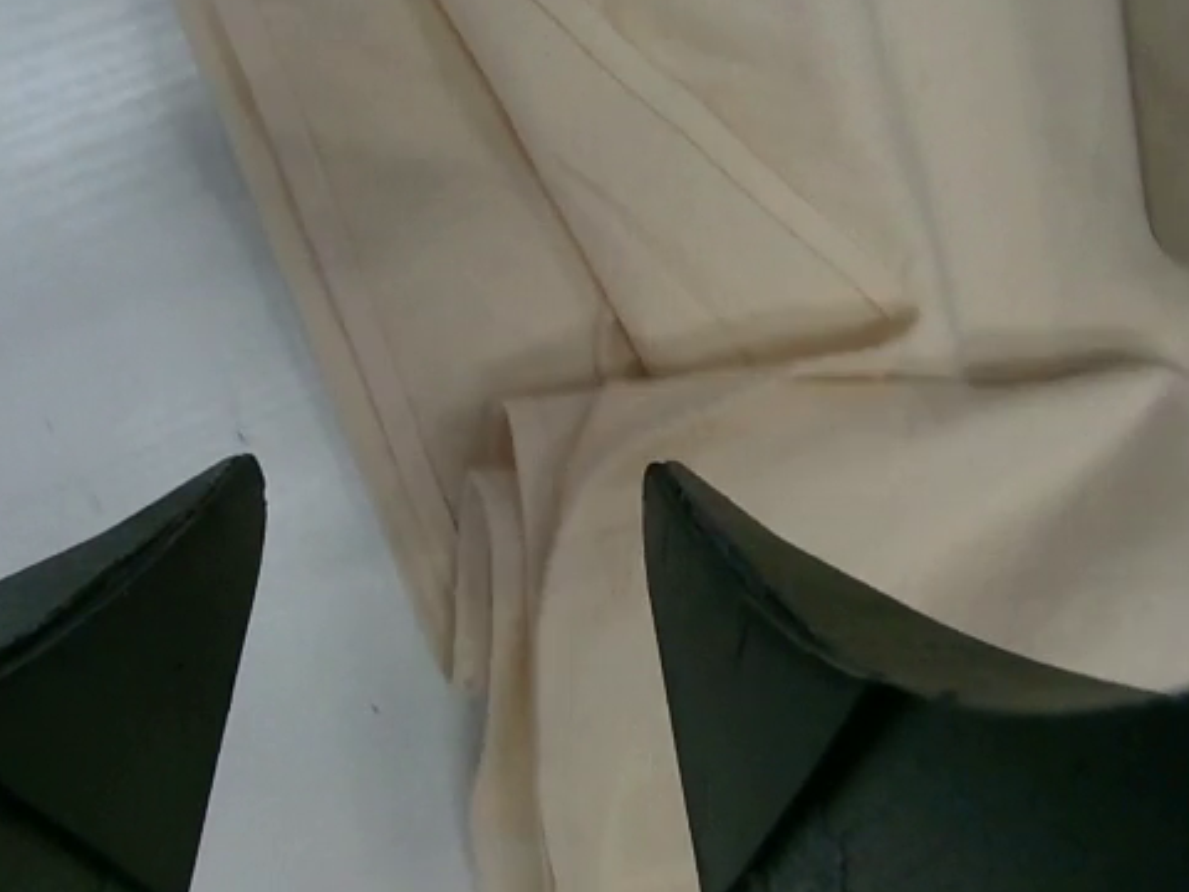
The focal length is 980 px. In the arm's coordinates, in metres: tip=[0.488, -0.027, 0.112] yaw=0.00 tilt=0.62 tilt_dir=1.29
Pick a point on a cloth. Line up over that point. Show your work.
Cloth: at (677, 107)
Going straight down, the gripper lands at: (396, 325)
Offset right in the picture ≈ 0.069 m
Offset up in the picture ≈ 0.052 m
Picture right, in the arm's axes = (cos(yaw), sin(yaw)) = (cos(0.00), sin(0.00)) = (1.000, 0.000)
Picture up, in the arm's axes = (-sin(yaw), cos(yaw)) = (0.000, 1.000)
Move = offset right × picture right + offset up × picture up = 0.069 × (1.000, 0.000) + 0.052 × (0.000, 1.000) = (0.069, 0.052) m
New position = tip + move = (0.488, -0.027) + (0.069, 0.052) = (0.557, 0.025) m
Distance to move = √(0.069² + 0.052²) = 0.086 m
Lined up to begin with (within 0.02 m)? 0.086 ≥ 0.02, so no
